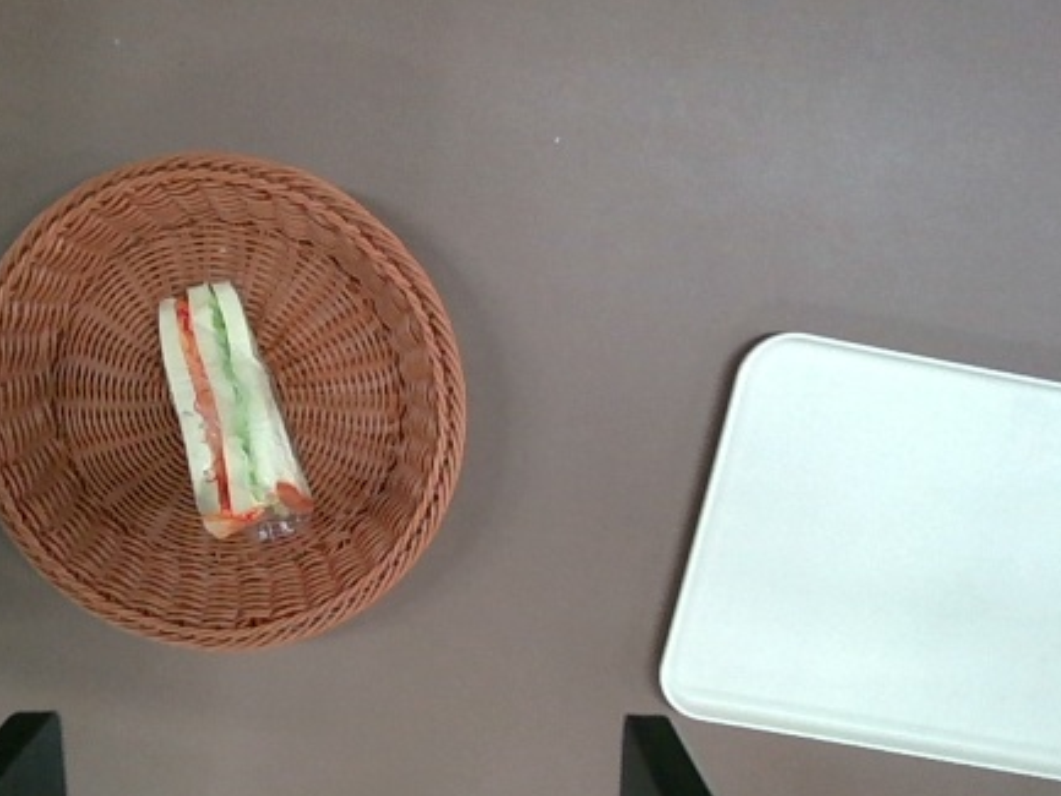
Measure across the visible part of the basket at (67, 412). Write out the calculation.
Actual size ≈ 29.1 cm
Edges: (214, 155), (214, 647)
Size in pixels = 647 - 155 = 492 px
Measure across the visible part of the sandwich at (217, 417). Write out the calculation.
Actual size ≈ 5.1 cm
Edges: (183, 430), (273, 397)
Size in pixels = √((273 - 183)² + (430 - 397)²) = 96 px
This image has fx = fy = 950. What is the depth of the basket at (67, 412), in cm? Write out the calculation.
Distance from the camera = focal length · actual size / size in pixels = 950 · 29.1 / 492 = 56.2 cm
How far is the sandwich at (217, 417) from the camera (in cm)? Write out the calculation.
Distance from the camera = focal length · actual size / size in pixels = 950 · 5.1 / 96 = 50.5 cm
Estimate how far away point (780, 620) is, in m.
0.63
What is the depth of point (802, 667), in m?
0.64
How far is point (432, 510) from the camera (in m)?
0.56
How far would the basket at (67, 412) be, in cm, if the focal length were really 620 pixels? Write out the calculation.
Distance from the camera = focal length · actual size / size in pixels = 620 · 29.1 / 492 = 36.7 cm
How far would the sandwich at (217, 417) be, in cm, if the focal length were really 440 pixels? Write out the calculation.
Distance from the camera = focal length · actual size / size in pixels = 440 · 5.1 / 96 = 23.4 cm
